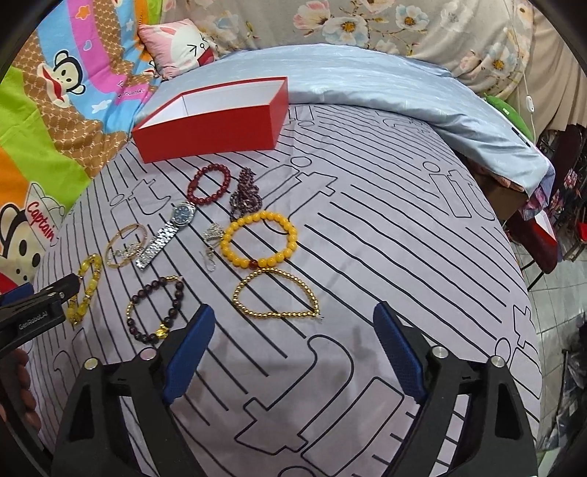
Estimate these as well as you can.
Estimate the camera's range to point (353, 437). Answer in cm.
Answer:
I'd say 10.2 cm.
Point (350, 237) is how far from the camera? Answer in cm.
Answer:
I'd say 19.5 cm.
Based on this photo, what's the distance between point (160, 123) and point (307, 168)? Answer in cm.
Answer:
Looks like 21.9 cm.
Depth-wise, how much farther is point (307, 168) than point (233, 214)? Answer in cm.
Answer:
by 3.6 cm
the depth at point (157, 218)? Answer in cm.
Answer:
Approximately 22.3 cm.
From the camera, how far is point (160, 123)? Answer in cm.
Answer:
It's roughly 24.5 cm from the lens.
